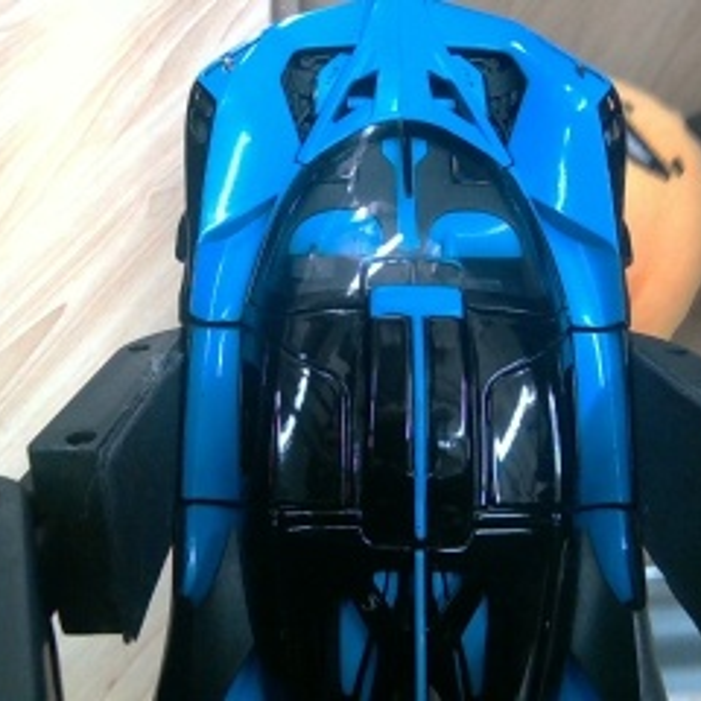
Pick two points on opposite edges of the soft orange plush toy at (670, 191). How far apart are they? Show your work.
True size ≈ 7.7 cm
Edge pixels: (667, 110), (677, 329)
Apparent size = √((677 - 667)² + (329 - 110)²) = 219 px
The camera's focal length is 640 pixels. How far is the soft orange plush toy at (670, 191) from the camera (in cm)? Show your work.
Distance = focal length · true size / apparent size = 640 · 7.7 / 219 = 22.5 cm
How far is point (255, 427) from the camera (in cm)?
8.4
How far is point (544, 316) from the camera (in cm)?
8.5
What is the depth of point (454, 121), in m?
0.090
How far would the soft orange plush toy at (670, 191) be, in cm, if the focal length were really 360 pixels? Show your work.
Distance = focal length · true size / apparent size = 360 · 7.7 / 219 = 12.7 cm
